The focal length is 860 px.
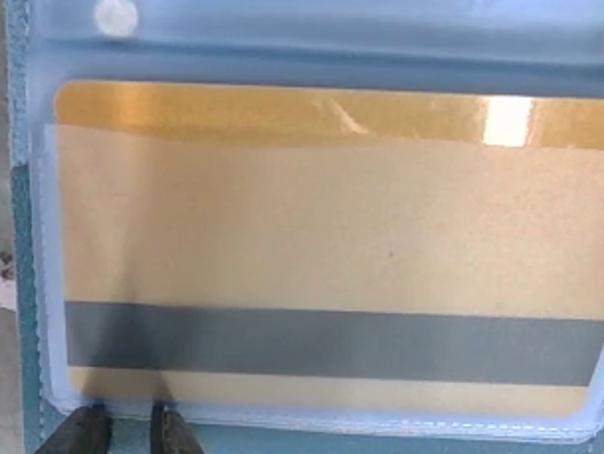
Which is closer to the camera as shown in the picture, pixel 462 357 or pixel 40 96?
pixel 40 96

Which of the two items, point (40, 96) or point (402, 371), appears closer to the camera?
point (40, 96)

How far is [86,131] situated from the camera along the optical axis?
0.118 metres

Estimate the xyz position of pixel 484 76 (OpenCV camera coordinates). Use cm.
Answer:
(2.5, -2.1, 12.8)

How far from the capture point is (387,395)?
0.144m

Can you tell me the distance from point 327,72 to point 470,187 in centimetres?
2.6

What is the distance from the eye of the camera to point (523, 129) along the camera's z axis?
0.127 meters

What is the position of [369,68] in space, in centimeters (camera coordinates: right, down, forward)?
(0.9, -2.2, 12.5)

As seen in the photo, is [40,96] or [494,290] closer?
[40,96]

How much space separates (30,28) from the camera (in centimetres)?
11.8

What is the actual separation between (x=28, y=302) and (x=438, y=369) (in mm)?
68

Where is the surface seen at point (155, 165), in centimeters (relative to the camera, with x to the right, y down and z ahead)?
(-2.1, -0.9, 12.2)

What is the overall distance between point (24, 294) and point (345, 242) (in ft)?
0.170

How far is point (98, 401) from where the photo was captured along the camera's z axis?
138 millimetres

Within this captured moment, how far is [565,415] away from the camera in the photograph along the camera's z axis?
149 millimetres

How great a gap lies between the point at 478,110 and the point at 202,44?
39mm

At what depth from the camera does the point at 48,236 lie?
125 millimetres

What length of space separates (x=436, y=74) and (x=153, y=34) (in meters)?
0.040

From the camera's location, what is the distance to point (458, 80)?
12.7 centimetres

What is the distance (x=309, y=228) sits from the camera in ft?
0.423

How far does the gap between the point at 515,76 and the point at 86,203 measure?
2.50 inches
